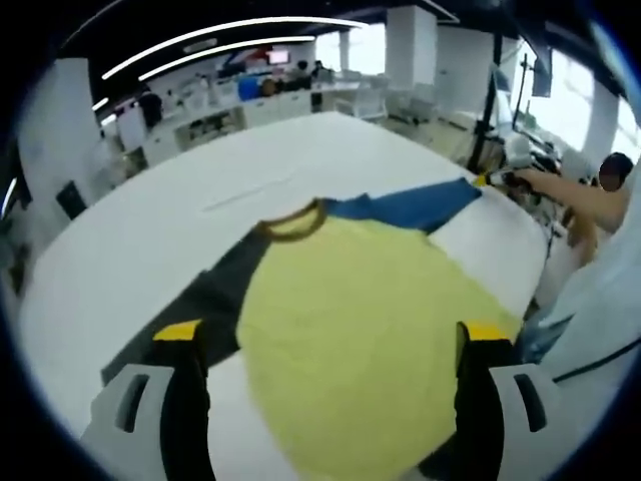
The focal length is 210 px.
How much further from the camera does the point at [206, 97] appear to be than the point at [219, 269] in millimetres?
~1271 millimetres
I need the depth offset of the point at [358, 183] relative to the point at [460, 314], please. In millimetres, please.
~247 millimetres
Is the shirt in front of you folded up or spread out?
The shirt is spread out flat with its sleeves extended.
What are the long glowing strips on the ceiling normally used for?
Lighting the room
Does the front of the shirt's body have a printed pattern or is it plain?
The front of the shirt's body is plain, with no printed pattern.
